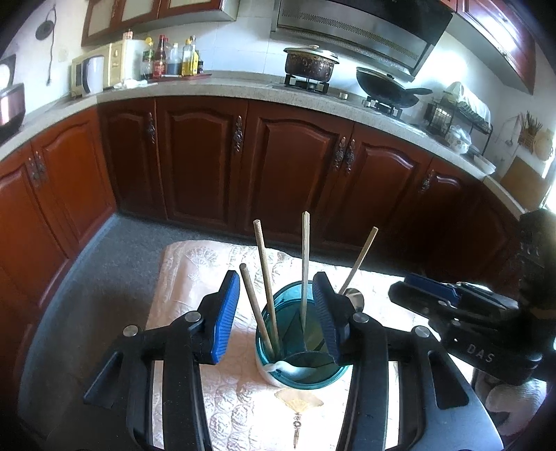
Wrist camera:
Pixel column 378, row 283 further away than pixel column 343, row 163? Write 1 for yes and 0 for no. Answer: 0
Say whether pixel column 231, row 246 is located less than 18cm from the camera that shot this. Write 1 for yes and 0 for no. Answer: 0
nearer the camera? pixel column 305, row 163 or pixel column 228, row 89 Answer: pixel column 228, row 89
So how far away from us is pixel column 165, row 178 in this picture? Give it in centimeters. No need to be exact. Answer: 92
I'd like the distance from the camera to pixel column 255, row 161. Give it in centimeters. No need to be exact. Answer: 83
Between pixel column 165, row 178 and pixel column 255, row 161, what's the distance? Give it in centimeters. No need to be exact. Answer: 45
